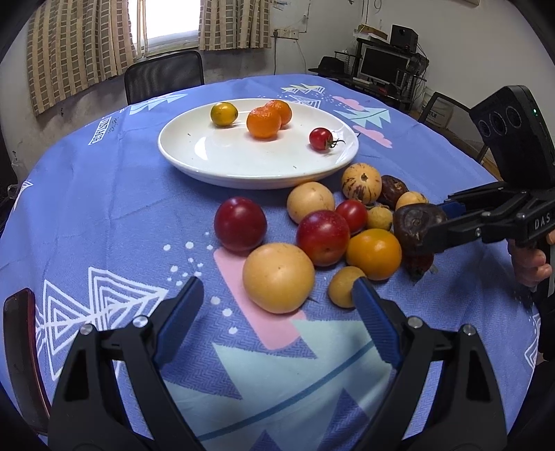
If you stretched a string from the orange tomato seen at (374, 254) straight to the blue tablecloth seen at (104, 215), how long would it be in cm? Return JSON.
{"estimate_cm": 25.2}
From where the camera stands, is the point at (184, 222) or the cherry tomato seen at (321, 139) closer? Return JSON.
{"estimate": "point at (184, 222)"}
Relative to the orange tomato seen at (374, 254), how far back does the point at (128, 123) sit in cm? Return JSON.
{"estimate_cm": 20.1}
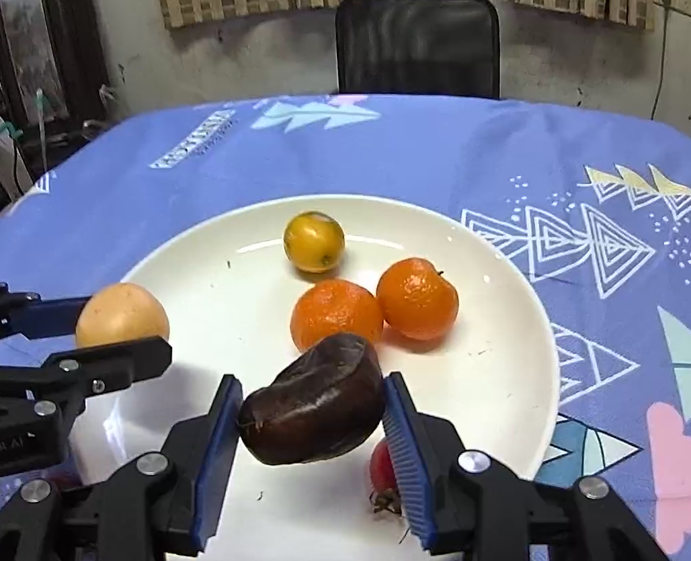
If you stretched a string from the dark fruit seen at (313, 400) straight to the point at (206, 443), how long would it be in cm? Return JSON.
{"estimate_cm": 3.2}
From where the camera stands, is the point at (304, 78) or the dark fruit seen at (313, 400) closer? Return JSON.
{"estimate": "dark fruit seen at (313, 400)"}
Relative to the point at (206, 443), how far back does the point at (602, 209) sit in cm? Return JSON.
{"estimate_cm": 21.5}
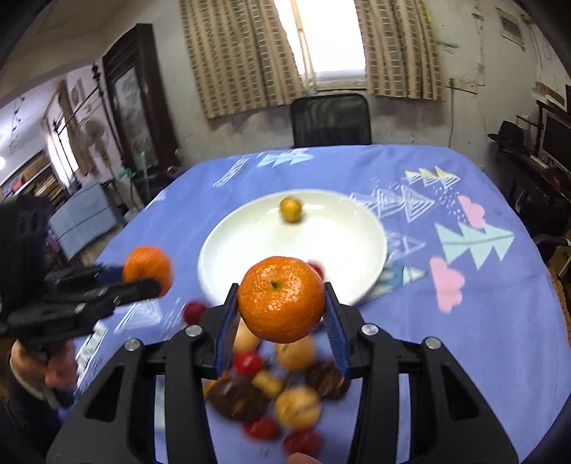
If you stretched a string from the wide white ceramic plate seen at (342, 246) straight to the point at (200, 403), how long would it be in cm? Return JSON.
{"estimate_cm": 27.9}
From where the camera stands, is the point at (313, 369) or the wide white ceramic plate seen at (342, 246) closer? Return JSON.
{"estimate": "point at (313, 369)"}
Relative to the point at (292, 300), how far back does the point at (161, 102) sit in cm? Return JSON.
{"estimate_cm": 114.2}
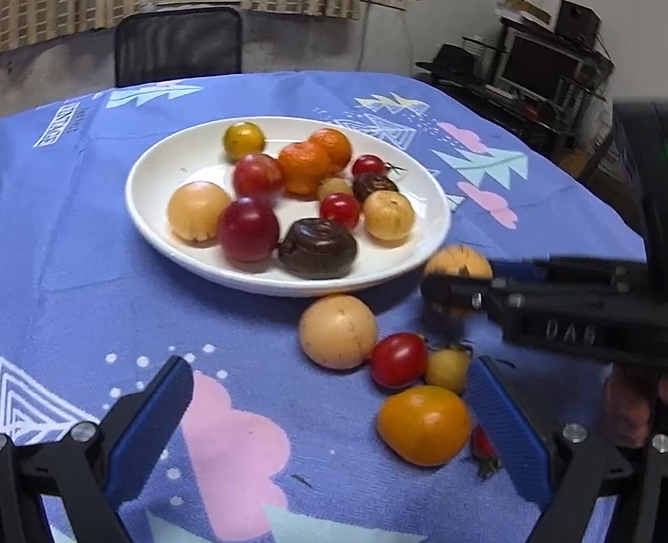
If you stretched a string from the white plate seen at (155, 181) straight to the point at (481, 231), how long would it be in cm? Return JSON.
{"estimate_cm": 28.8}
From where the camera stands, is the point at (143, 510) or the white plate seen at (155, 181) closer? Return JSON.
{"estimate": "point at (143, 510)"}
Relative to the point at (481, 231), how far back does the point at (399, 113) sit in cm? Return JSON.
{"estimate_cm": 19.9}
